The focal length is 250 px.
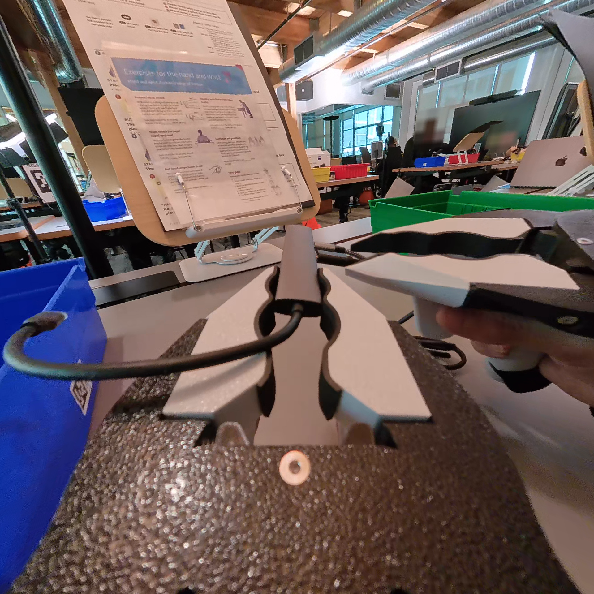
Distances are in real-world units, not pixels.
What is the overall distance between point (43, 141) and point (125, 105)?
1.271ft

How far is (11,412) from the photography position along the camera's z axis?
116mm

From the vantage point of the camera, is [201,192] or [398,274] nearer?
[398,274]

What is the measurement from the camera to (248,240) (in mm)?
2628

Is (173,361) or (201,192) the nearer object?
(173,361)

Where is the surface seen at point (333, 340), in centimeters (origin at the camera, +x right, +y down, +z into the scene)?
(1.3, 1.6, 9.0)

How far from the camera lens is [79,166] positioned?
4341 mm

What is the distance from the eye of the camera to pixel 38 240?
120.4 centimetres

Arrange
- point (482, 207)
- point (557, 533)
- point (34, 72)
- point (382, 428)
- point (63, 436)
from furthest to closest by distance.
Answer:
point (34, 72)
point (482, 207)
point (63, 436)
point (557, 533)
point (382, 428)

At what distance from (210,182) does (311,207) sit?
0.647ft

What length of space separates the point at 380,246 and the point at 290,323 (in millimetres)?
102

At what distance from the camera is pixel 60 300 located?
0.198m

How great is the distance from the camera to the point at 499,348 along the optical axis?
0.160 metres

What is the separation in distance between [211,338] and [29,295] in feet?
1.062

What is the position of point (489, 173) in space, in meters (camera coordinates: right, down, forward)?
(2.663, -1.712, 3.451)

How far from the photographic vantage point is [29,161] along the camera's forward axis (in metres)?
1.115

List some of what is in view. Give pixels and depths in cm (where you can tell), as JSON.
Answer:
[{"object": "document stand", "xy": [247, 224], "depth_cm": 42.1}, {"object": "green bin", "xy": [418, 208]}, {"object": "blue bin", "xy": [41, 385]}, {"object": "grey USB hub", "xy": [297, 257], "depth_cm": 14.5}]

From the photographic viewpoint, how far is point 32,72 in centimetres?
409.4
